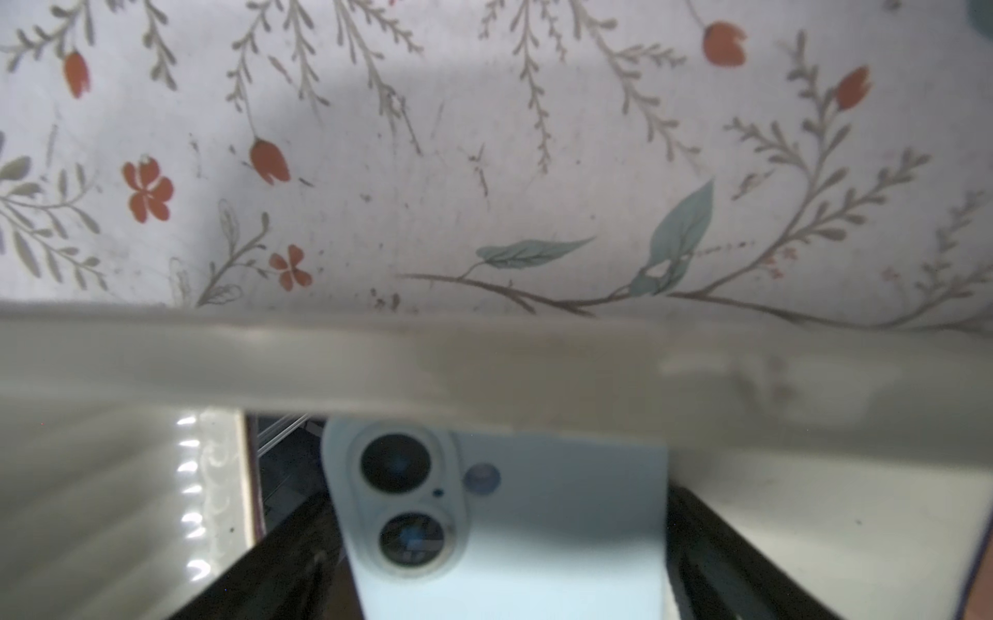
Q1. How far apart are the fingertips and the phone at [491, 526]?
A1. The phone at [491, 526] is 0.019 metres away.

